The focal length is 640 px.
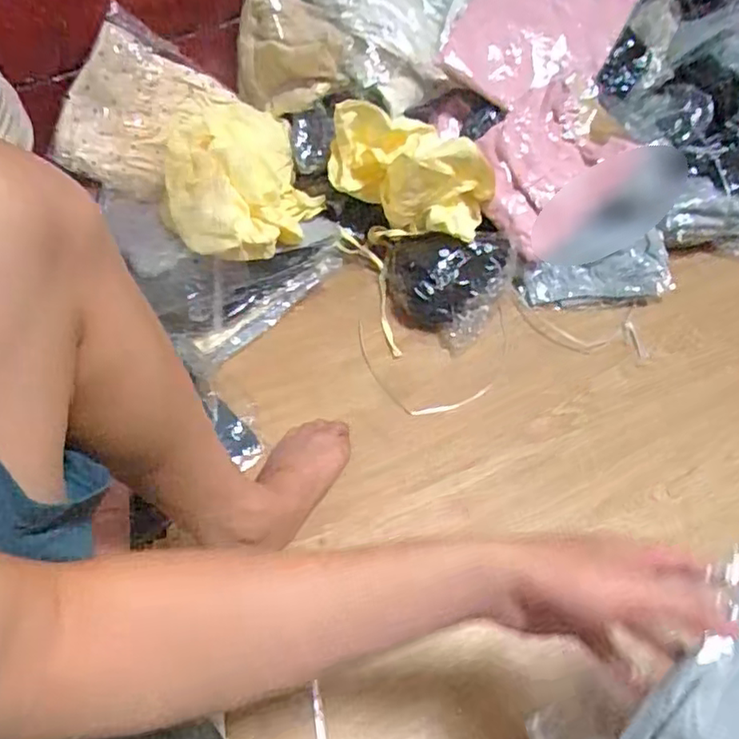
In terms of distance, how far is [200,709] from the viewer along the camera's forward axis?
324mm

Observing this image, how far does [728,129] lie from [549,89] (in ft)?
0.892

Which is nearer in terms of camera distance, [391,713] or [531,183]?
[391,713]

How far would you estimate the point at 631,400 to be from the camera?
2.630 feet

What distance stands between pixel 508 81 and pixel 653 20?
249 mm

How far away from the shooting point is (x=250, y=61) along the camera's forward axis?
883mm

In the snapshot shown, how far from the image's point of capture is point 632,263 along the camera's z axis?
877mm

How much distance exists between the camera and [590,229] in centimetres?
87.4

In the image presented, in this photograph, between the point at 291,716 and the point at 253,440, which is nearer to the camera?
the point at 291,716

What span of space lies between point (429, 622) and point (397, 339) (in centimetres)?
51.9

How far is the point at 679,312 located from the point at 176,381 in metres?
0.714

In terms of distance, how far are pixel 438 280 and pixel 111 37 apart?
1.683 ft

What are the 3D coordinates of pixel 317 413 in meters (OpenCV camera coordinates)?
(-0.064, 0.054, 0.774)

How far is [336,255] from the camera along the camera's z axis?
889mm

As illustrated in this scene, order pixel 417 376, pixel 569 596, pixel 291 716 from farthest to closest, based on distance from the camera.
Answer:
1. pixel 417 376
2. pixel 291 716
3. pixel 569 596

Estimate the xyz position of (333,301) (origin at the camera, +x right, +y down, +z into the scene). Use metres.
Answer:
(-0.050, -0.094, 0.874)

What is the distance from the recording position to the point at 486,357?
81.9cm

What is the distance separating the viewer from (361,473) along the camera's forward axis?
0.732 metres

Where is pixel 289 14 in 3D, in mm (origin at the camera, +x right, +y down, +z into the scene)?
(-105, -467, 838)

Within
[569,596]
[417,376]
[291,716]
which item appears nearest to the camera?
[569,596]

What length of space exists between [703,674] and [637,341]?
1.807ft

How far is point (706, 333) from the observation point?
2.849ft
